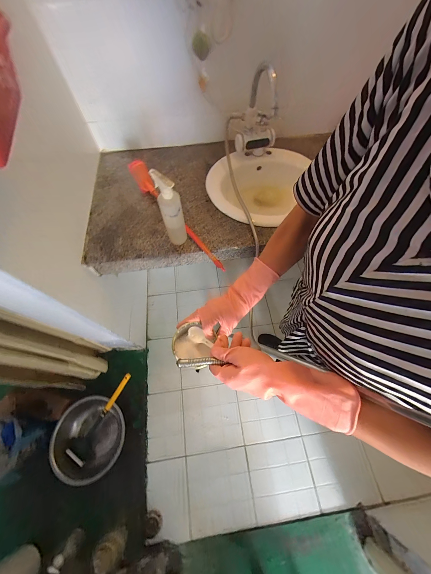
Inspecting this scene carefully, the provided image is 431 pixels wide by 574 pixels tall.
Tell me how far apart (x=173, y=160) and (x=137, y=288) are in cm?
87.3

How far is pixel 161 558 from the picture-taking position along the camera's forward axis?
38.00 inches

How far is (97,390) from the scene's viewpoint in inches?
47.79

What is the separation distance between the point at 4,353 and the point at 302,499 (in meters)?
1.38

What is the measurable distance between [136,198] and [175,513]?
1.49 m

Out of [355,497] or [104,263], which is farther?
[355,497]

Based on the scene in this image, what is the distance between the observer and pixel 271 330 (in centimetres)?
135.2

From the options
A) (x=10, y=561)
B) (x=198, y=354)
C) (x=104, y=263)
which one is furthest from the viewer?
(x=10, y=561)

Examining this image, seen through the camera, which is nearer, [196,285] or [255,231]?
[255,231]

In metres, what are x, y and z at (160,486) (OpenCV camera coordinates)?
(-0.283, 1.018, 1.117)

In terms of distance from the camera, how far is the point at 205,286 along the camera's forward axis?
4.938 ft

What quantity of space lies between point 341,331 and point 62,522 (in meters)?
1.70

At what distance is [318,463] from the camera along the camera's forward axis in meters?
1.09

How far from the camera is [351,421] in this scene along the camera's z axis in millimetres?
292

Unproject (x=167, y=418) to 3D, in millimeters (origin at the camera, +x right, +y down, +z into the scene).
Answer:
(-273, 745, 1237)

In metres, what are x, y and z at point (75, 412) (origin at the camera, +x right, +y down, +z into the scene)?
(-0.743, 0.662, 1.152)

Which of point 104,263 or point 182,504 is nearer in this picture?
point 104,263

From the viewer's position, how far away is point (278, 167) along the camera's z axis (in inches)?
37.57

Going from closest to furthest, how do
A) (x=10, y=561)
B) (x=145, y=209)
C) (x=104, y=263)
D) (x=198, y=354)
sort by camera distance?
(x=198, y=354)
(x=104, y=263)
(x=145, y=209)
(x=10, y=561)

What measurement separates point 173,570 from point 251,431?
2.026 ft

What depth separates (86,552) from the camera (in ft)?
3.41

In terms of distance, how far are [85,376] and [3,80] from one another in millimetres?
1123

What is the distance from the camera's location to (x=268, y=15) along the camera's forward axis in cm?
75.2
